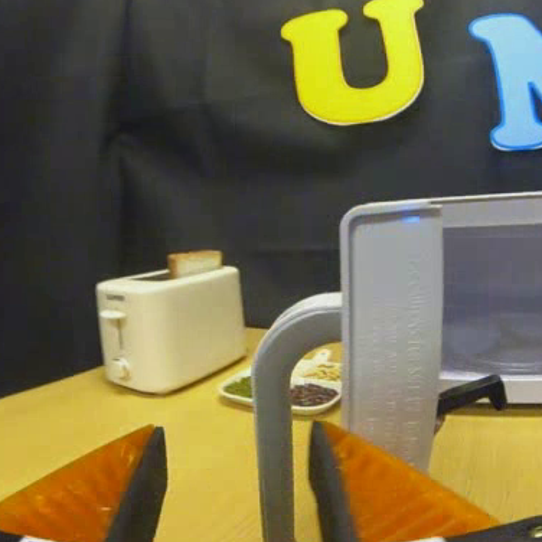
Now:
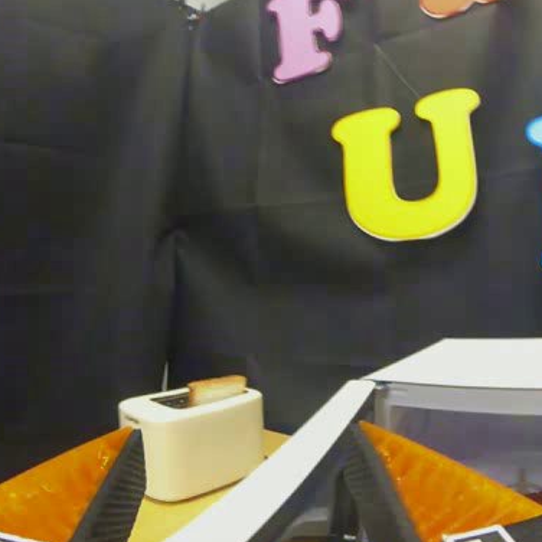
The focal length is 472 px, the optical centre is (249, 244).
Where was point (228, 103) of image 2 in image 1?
[173, 11]
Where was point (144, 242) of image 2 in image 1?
[90, 147]
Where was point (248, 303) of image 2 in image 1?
[200, 199]
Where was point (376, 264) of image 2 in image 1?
[327, 148]
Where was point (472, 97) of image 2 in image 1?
[416, 0]
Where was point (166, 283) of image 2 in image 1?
[113, 187]
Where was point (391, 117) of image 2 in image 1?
[339, 17]
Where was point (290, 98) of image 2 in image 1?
[236, 5]
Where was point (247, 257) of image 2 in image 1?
[196, 155]
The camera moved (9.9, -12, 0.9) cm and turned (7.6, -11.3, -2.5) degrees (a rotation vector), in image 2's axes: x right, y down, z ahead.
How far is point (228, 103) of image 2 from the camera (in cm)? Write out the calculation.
In image 1: (173, 11)
Lens distortion: too large to triangulate
Estimated depth ≈ 113.8 cm
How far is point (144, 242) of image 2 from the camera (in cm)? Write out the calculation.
In image 1: (90, 147)
Lens distortion: too large to triangulate
Estimated depth ≈ 107.8 cm
